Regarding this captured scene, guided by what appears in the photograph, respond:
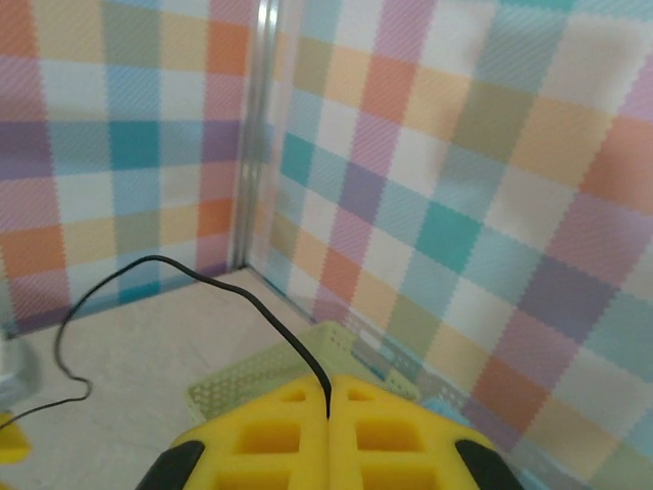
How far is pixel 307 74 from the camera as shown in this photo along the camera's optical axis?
0.737 metres

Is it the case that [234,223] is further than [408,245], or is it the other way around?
[234,223]

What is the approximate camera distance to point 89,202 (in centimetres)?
69.7

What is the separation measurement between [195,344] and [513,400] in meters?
0.528

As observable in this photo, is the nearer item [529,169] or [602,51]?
[602,51]

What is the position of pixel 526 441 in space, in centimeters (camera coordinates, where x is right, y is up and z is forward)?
(29.9, -28.4, 57.9)

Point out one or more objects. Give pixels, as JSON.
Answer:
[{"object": "thin black cable", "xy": [205, 279]}]

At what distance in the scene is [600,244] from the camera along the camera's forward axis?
0.466 m

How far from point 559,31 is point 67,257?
81.9 cm

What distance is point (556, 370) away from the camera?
0.530m

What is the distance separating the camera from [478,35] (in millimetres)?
514

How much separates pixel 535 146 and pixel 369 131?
0.857 ft

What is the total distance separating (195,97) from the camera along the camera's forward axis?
743 mm

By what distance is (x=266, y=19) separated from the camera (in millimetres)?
755

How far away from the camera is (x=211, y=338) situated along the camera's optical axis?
740 mm

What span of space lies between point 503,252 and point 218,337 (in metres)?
0.510

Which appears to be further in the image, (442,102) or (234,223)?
(234,223)

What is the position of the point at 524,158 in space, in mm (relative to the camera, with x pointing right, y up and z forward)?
(258, 111, 505)
